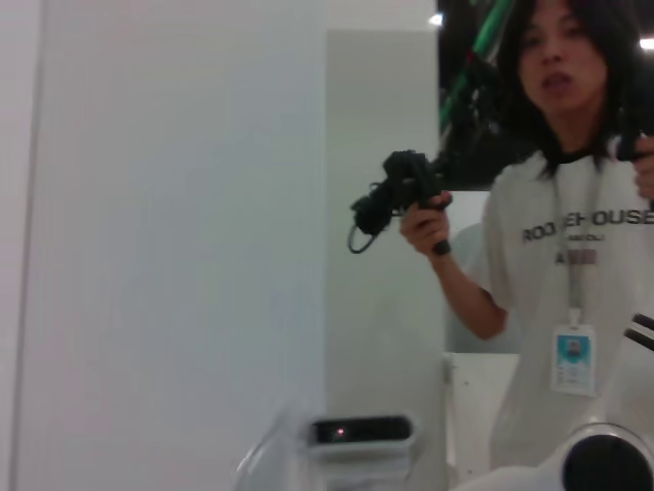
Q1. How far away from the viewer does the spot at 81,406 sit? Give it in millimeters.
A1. 792 millimeters.

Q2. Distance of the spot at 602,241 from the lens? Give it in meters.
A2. 1.036 meters.

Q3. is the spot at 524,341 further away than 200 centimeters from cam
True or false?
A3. False.

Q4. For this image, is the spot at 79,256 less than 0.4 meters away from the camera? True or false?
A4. False.

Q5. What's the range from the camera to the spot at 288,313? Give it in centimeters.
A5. 81.2 centimeters.

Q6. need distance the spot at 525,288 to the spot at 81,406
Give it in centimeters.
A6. 78.2 centimeters.

